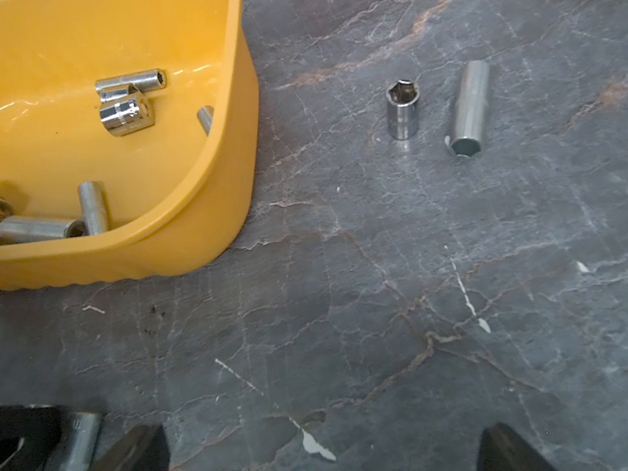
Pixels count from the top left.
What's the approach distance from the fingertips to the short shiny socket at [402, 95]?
around 0.141 m

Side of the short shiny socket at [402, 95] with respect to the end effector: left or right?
right

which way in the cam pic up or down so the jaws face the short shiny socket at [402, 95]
up

